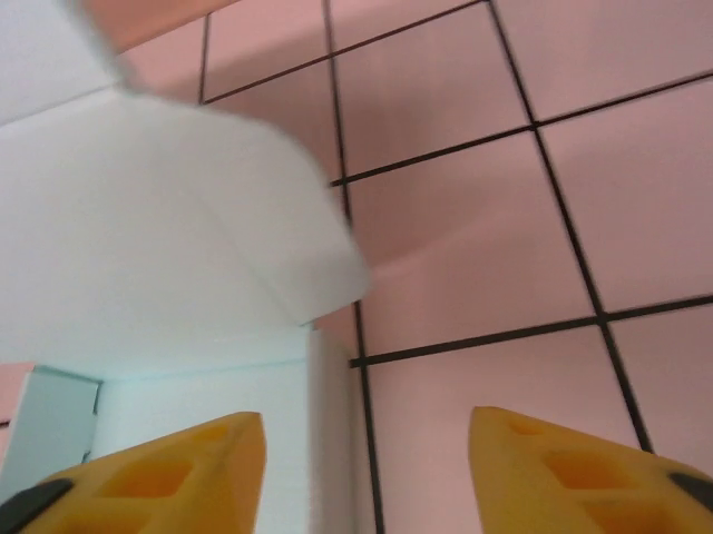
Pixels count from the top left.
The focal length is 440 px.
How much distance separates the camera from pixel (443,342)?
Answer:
19.0 cm
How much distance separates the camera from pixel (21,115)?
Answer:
9.2 cm
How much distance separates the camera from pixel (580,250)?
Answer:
18.5 cm
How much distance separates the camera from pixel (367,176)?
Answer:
23.9 cm
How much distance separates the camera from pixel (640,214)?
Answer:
18.3 cm
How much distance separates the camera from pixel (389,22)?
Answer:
27.7 cm
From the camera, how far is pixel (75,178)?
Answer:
10.7 cm
